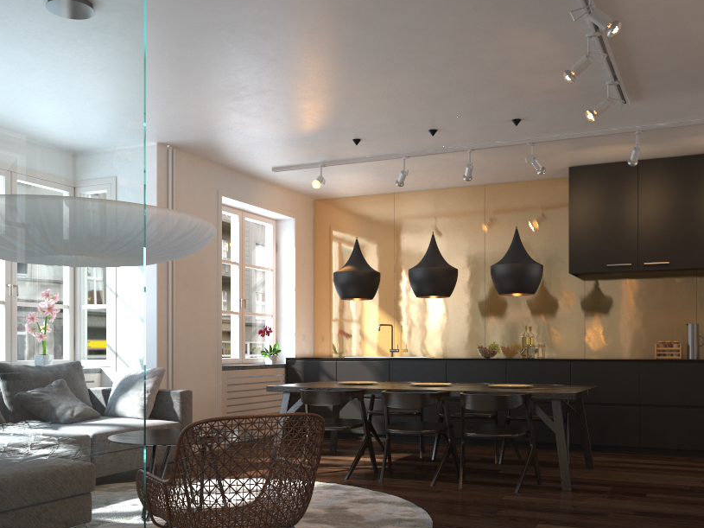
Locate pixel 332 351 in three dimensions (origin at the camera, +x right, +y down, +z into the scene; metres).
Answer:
(-0.23, 1.05, 9.11)

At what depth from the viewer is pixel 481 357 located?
27.3ft

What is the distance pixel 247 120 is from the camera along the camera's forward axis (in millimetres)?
6225

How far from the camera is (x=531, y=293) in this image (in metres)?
5.90

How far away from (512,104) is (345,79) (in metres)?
1.33

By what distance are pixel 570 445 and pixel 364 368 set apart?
228 cm

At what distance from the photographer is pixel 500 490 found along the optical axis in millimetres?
5146

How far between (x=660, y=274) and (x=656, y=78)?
2.94 m

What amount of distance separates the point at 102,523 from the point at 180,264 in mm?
4843

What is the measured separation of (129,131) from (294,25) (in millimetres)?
2239

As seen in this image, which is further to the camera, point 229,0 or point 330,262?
point 330,262

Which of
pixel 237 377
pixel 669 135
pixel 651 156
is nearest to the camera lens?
pixel 669 135

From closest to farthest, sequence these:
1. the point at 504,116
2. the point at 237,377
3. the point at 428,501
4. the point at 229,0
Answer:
the point at 229,0
the point at 428,501
the point at 504,116
the point at 237,377

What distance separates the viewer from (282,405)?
624 cm

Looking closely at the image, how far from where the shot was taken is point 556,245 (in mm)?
8080

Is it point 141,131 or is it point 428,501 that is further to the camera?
point 428,501

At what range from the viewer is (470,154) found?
697 centimetres

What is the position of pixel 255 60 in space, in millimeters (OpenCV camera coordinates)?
(-602, -1263, 4963)

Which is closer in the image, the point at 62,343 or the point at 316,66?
the point at 62,343

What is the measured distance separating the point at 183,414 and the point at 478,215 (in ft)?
13.3

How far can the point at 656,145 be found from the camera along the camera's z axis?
22.5 feet

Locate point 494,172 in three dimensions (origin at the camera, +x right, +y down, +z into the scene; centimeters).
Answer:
(146, -93, 793)

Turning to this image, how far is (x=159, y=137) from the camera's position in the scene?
674 cm
